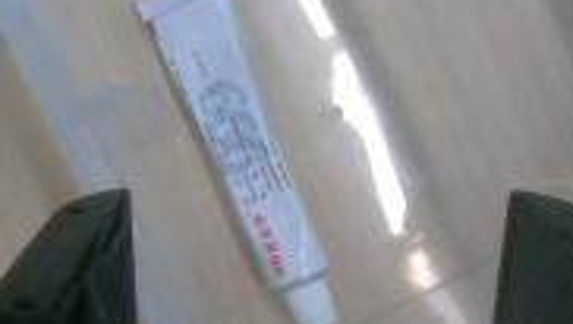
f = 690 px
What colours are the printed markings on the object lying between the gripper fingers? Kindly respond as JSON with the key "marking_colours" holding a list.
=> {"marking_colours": ["blue-grey", "red"]}
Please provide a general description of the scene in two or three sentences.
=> A pale squeeze tube with printed text and a white cap lies diagonally on or behind a glossy, see-through surface, with a light wood-toned background. Bright reflections of light appear to the right of the tube. Dark gripper fingers are visible at the lower left and lower right edges of the photo.
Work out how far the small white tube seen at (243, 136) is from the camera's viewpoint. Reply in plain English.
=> Looks like 0.229 m.
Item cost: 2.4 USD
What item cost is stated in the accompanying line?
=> 2.4 USD
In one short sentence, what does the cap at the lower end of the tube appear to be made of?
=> The cap appears to be made of plastic.
